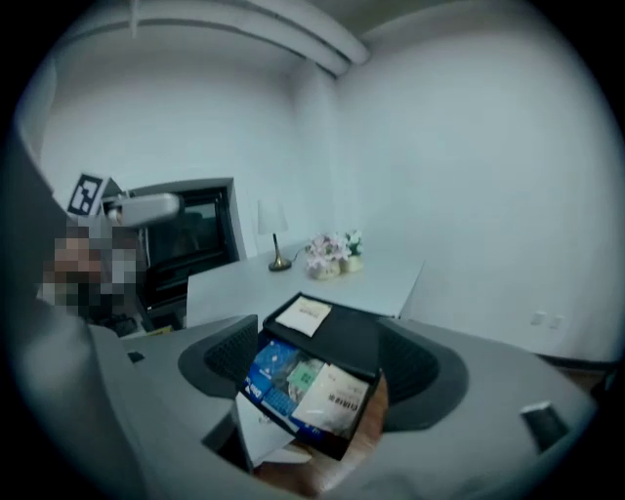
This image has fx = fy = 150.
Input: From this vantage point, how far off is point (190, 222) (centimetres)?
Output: around 98.5 centimetres
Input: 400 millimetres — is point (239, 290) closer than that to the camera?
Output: no
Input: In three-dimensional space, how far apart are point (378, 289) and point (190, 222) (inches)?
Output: around 54.5 inches
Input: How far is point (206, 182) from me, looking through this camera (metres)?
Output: around 0.828 metres
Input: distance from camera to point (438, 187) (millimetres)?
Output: around 688 millimetres
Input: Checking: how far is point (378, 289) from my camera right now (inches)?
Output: around 18.8 inches
